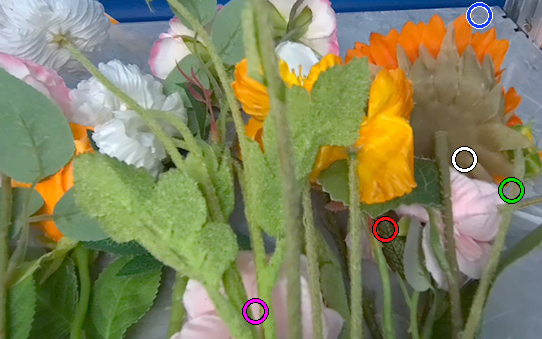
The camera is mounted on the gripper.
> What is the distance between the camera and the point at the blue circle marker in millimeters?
Approximately 386 mm.
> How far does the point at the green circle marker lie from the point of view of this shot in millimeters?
It's roughly 148 mm from the lens.
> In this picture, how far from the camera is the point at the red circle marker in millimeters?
Somewhere near 164 mm.
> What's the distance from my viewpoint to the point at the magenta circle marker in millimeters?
Approximately 130 mm.
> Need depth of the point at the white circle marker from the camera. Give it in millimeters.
It's roughly 159 mm from the lens.
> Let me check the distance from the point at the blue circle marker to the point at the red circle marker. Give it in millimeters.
I get 332 mm.
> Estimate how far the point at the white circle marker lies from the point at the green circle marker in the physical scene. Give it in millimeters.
They're about 23 mm apart.
